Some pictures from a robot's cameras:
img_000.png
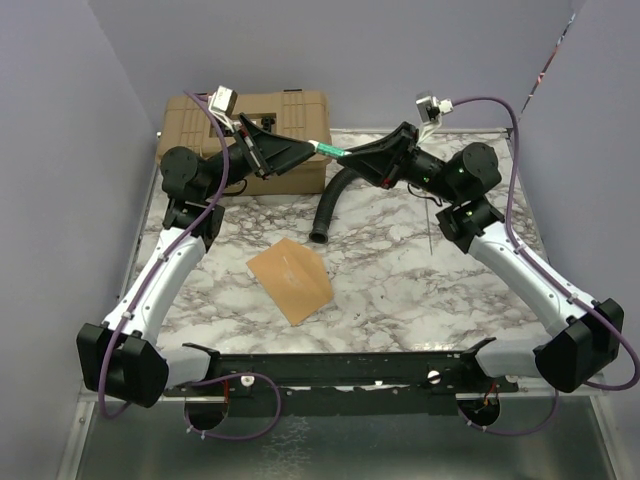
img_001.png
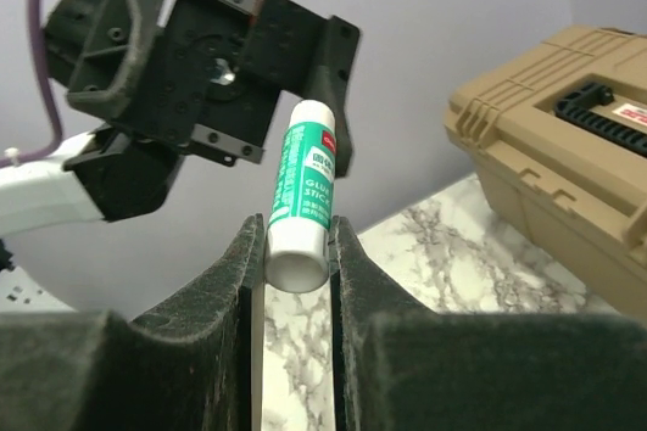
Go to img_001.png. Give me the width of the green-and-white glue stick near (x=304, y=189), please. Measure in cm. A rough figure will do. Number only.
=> 2
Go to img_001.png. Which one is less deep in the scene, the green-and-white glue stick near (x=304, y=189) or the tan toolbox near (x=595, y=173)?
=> green-and-white glue stick
